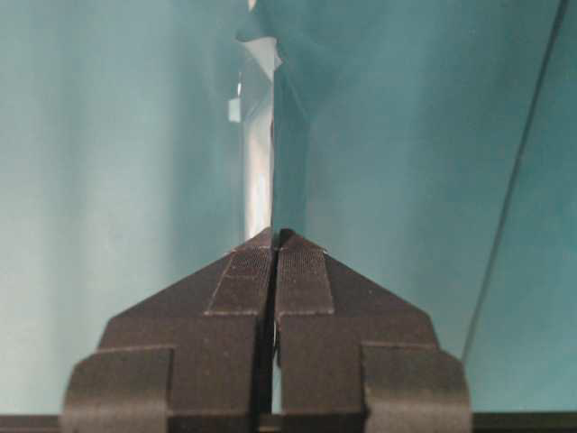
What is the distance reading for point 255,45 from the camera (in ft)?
0.909

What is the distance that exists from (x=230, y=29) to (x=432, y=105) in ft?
0.351

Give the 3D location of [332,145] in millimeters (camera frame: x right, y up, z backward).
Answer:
(24, 41, -303)

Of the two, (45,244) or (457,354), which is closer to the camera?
(45,244)

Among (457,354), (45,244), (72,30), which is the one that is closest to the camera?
(72,30)

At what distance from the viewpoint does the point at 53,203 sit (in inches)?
12.20

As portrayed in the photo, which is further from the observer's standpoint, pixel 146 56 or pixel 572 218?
pixel 572 218

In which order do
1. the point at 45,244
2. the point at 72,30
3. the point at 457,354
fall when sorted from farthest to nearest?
the point at 457,354, the point at 45,244, the point at 72,30

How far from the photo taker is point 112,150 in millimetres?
298

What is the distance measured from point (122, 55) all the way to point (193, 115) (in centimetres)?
4.3

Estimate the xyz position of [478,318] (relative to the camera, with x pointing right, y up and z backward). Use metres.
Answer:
(0.119, -0.058, -0.361)

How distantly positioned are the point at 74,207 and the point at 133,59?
0.287ft

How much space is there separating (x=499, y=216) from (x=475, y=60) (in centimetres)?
9.0

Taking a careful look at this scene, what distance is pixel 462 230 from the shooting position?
331mm

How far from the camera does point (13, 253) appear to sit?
0.322 metres

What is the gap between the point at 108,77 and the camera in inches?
11.05

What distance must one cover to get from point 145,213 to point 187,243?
0.094 feet

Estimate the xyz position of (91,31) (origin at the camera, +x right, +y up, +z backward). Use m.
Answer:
(-0.089, 0.090, -0.270)

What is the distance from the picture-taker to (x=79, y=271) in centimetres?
33.0

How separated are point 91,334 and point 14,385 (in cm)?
6.6

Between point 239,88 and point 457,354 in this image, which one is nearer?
point 239,88

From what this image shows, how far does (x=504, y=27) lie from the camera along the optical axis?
0.280 m

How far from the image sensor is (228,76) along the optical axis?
0.930 feet
